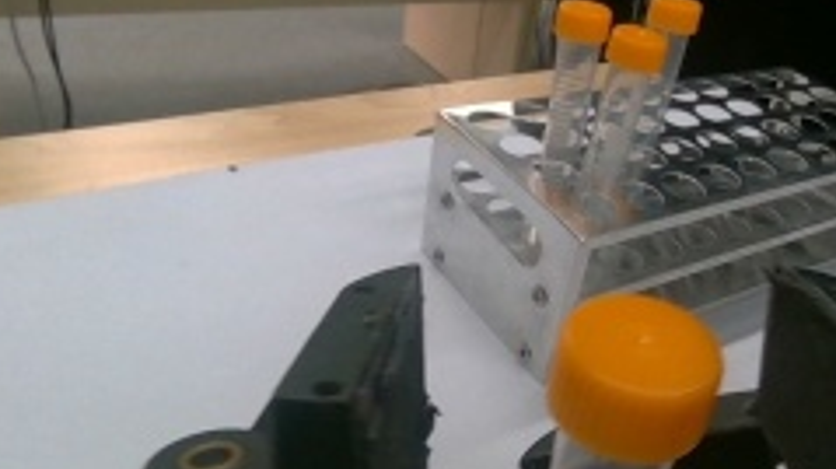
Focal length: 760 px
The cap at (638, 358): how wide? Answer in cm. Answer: 2.0 cm wide.
